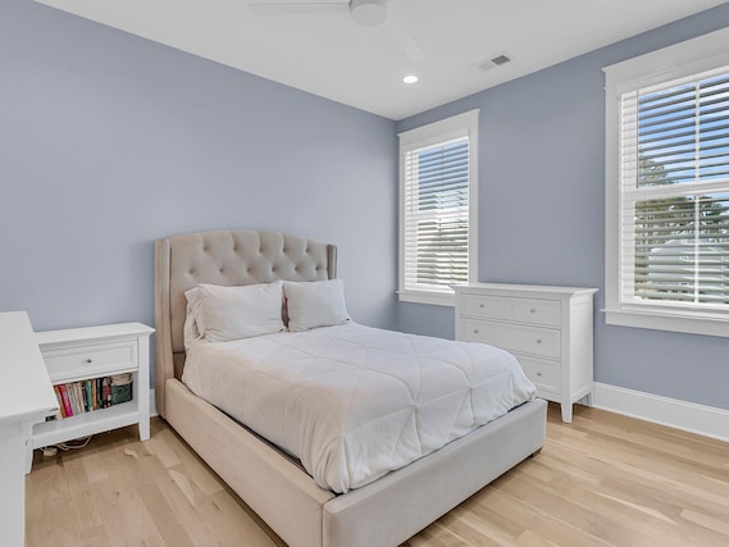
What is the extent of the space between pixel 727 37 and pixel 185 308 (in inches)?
149

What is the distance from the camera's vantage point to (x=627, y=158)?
9.67ft

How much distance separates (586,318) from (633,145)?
1.24 m

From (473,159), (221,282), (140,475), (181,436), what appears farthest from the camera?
(473,159)

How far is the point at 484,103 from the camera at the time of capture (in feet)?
12.3

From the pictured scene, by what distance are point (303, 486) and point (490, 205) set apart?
2972mm

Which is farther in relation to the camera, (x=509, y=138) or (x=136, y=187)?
(x=509, y=138)

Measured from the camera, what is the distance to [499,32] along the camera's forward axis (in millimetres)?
2774

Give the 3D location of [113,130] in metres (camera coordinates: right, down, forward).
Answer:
(-1.64, -0.94, 2.69)

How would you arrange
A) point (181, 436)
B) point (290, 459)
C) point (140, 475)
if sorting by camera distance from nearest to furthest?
1. point (290, 459)
2. point (140, 475)
3. point (181, 436)

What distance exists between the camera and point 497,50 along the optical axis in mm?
3023

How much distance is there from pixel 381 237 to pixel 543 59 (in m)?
2.12

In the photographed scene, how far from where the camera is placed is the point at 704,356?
2655mm

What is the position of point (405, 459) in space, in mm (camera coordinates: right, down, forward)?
(158, 721, 1620)

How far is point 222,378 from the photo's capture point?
7.22ft

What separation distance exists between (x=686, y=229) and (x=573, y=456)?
1.62 metres

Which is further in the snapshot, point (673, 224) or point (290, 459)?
point (673, 224)

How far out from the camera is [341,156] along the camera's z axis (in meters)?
4.01

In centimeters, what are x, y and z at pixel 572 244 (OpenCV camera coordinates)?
(159, -23, 323)

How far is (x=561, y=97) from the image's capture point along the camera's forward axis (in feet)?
10.7

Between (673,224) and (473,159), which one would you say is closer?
(673,224)

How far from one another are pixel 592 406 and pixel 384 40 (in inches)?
119

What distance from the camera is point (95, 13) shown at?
2522 millimetres
